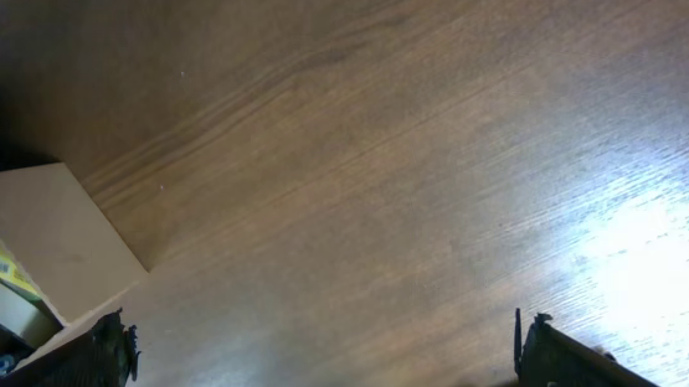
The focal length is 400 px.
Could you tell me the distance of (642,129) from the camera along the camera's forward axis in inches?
11.99

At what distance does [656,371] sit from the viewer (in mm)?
339

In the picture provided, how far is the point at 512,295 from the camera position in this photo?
341 mm

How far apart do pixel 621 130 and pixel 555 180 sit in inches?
2.24

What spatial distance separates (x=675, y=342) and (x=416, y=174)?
248 mm

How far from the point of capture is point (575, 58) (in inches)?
11.83

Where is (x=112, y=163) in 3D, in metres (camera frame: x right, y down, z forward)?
(-0.216, -0.028, 0.363)

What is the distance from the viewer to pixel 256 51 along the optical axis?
1.074 ft

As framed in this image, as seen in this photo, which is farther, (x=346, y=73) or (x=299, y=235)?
(x=299, y=235)

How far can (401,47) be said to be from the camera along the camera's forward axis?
31.3 cm

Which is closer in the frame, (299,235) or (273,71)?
(273,71)

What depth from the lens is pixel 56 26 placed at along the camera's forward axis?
344mm

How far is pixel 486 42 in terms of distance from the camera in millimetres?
306

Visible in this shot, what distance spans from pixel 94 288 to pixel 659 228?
449mm

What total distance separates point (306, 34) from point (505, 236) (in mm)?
229

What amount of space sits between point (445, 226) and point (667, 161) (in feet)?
0.548

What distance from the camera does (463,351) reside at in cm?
35.7

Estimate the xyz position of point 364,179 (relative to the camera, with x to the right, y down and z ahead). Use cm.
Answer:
(1.6, -1.2, 33.7)

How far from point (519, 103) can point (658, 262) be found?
6.52 inches

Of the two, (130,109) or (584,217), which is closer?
(584,217)

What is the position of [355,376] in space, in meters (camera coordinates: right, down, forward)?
(0.010, 0.171, 0.376)
